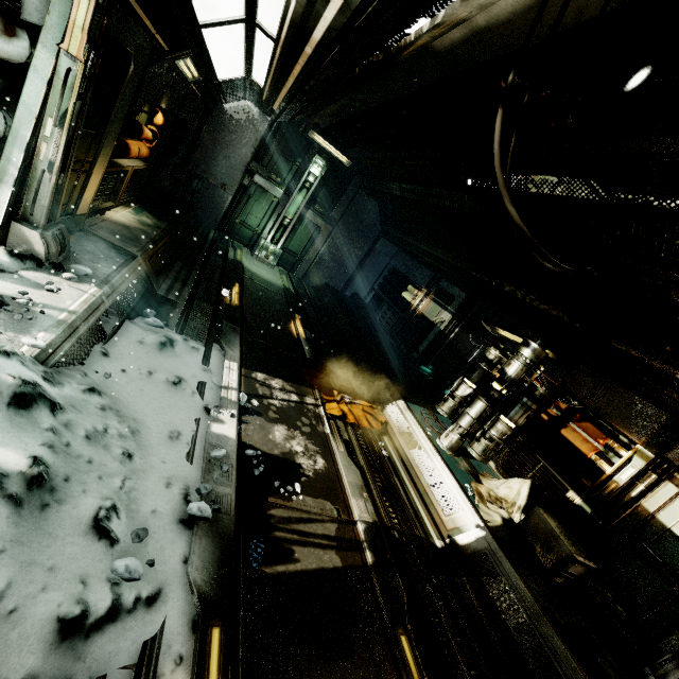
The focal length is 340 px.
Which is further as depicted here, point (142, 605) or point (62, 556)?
point (142, 605)

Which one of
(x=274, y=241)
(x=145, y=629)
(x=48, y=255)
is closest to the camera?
(x=145, y=629)

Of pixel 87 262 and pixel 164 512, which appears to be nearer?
pixel 164 512

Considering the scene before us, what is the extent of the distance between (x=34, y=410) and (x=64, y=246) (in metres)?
2.40

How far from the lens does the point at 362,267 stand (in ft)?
45.7

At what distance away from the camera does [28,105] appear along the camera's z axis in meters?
3.00

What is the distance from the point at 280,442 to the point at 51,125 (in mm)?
3933

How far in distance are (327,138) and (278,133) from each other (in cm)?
164

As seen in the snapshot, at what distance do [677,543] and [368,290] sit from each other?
37.9ft

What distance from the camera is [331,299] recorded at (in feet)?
40.1

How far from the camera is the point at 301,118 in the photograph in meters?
10.5

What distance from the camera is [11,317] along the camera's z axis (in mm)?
2844

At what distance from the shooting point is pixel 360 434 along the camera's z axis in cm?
569

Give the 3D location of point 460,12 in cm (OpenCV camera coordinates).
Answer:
(103, -278, 289)

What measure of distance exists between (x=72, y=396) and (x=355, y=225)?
1179cm

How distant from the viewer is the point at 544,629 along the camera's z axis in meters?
3.65

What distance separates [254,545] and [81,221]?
4.96 metres

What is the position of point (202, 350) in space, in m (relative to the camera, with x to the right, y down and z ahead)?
(-2.00, 0.16, 4.95)

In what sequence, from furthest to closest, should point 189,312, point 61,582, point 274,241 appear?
point 274,241 → point 189,312 → point 61,582

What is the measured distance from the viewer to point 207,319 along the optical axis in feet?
19.5

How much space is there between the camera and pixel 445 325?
31.8 ft

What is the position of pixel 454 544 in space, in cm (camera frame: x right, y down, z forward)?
(153, 274, 452)

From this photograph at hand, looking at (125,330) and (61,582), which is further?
(125,330)
